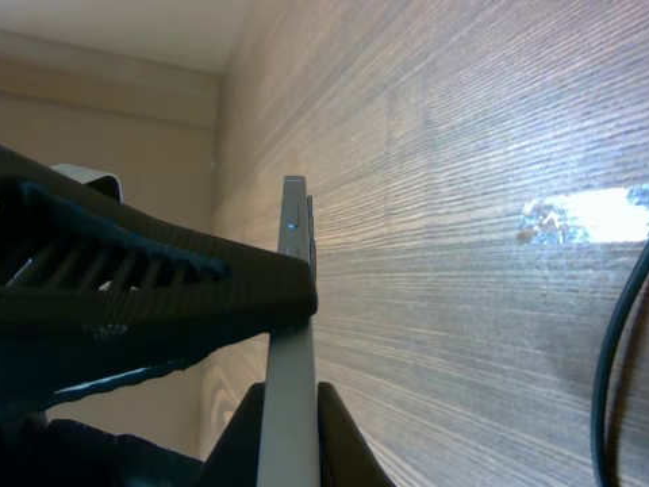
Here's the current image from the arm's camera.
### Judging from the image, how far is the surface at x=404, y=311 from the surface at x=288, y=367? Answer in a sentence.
It's about 0.189 m.

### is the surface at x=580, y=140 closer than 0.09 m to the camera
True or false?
false

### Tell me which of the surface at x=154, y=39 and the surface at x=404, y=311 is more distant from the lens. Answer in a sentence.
The surface at x=154, y=39 is further.

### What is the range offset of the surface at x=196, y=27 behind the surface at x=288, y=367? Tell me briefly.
Around 0.619 m deeper.

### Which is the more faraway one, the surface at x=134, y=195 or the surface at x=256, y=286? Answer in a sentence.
It would be the surface at x=134, y=195.

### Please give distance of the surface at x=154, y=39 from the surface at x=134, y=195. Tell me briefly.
Just about 0.271 m.

